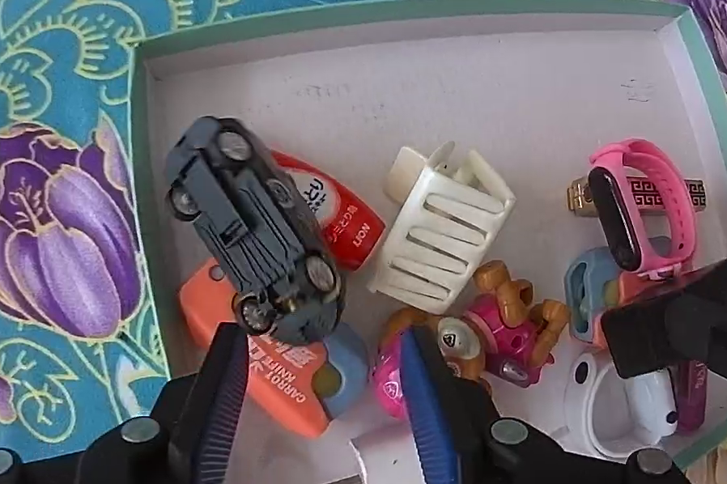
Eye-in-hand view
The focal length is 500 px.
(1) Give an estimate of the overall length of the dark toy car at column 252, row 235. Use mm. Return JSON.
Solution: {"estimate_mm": 80}
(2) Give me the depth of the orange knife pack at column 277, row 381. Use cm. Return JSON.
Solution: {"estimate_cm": 15.8}
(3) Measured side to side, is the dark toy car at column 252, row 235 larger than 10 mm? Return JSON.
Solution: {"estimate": true}
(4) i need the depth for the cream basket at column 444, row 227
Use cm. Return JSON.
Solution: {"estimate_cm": 14.9}
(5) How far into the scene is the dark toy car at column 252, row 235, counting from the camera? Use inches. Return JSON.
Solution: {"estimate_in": 5.8}
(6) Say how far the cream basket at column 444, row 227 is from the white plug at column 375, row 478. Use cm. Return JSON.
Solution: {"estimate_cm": 8.9}
